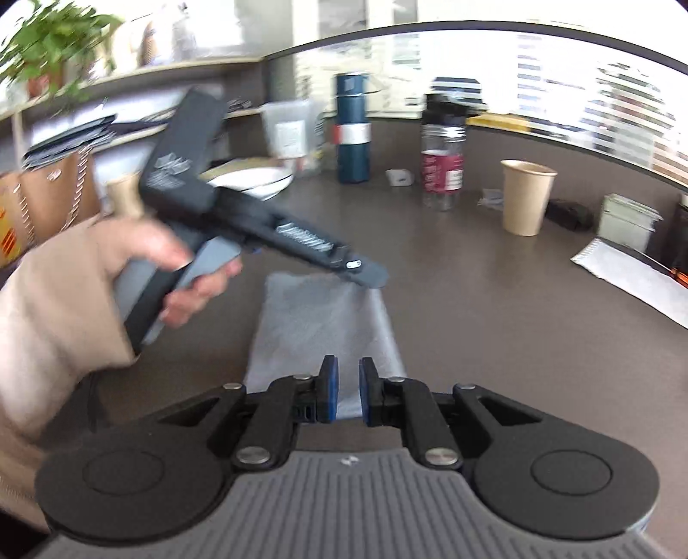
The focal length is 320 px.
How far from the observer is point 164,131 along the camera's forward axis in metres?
0.14

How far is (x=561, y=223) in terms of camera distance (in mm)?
434

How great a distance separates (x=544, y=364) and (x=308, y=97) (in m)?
0.88

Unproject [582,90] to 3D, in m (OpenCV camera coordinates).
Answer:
(0.401, -0.334, 0.356)

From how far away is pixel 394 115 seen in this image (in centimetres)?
63.9

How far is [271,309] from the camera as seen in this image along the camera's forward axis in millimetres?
271

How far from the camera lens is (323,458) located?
0.06 meters

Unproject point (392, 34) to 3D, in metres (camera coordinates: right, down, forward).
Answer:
(0.098, -0.547, 0.533)

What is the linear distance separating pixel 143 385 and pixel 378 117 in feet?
2.25

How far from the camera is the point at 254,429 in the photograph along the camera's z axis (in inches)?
2.53

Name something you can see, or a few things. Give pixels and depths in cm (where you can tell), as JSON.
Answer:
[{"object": "grey towel", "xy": [318, 327], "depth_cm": 23.7}, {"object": "dark table", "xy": [495, 310], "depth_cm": 25.8}, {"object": "white bowl", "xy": [254, 181]}]

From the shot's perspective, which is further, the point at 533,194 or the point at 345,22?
the point at 345,22

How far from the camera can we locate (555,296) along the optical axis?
26.9 centimetres

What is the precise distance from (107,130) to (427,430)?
0.89 meters

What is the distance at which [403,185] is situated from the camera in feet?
1.99

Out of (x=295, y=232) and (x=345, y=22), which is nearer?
(x=295, y=232)

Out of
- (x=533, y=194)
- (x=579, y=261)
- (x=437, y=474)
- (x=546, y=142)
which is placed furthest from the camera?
(x=546, y=142)

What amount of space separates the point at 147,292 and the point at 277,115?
1.870 feet
